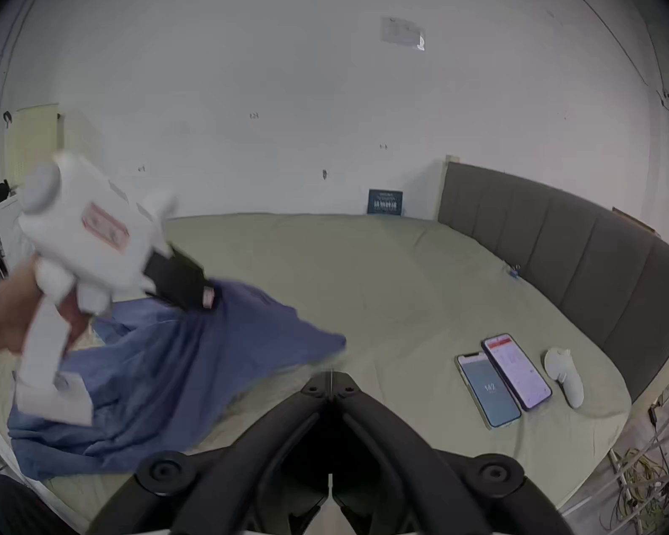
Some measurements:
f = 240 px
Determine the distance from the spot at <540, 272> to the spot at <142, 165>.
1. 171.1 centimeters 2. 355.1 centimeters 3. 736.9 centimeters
1

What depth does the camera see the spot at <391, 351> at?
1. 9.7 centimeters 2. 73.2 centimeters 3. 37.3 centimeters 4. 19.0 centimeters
3

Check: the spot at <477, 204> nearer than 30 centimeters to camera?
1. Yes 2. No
2

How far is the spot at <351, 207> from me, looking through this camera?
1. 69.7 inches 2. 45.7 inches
2

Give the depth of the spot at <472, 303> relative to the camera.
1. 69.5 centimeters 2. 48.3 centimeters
2

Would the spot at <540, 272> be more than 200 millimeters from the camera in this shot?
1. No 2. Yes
2

